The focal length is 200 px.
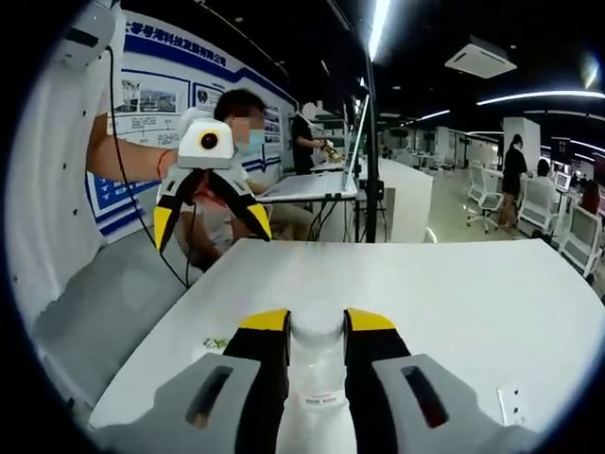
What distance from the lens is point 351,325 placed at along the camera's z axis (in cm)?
8.7

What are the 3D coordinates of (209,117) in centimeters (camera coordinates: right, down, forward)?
(-13.9, -13.7, 21.4)

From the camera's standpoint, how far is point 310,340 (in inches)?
3.85

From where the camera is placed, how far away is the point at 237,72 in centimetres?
217.4

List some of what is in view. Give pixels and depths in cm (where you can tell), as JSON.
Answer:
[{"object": "wall poster", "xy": [161, 95]}, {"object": "laptop", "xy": [307, 184]}, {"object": "bench", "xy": [454, 293], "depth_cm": 31.0}, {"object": "seated person", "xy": [214, 225]}, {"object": "bottle", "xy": [317, 378], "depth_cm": 19.8}]

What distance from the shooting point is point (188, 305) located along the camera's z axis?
32.0cm

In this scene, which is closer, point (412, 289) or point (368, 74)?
point (412, 289)

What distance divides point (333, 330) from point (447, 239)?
8.323 feet

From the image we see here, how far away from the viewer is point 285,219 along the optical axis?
151.1 centimetres

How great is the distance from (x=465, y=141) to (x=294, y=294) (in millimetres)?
5955

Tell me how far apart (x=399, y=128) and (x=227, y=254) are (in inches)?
221.24

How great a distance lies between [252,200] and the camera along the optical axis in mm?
234

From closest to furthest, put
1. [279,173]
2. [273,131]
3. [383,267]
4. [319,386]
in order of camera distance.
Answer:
[319,386] → [383,267] → [273,131] → [279,173]

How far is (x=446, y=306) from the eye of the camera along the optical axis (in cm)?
28.4

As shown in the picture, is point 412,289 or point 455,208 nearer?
point 412,289

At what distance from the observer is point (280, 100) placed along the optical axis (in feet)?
12.517

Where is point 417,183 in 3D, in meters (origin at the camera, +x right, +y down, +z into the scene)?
(1.007, -0.351, 1.728)

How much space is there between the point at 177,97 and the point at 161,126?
358 millimetres
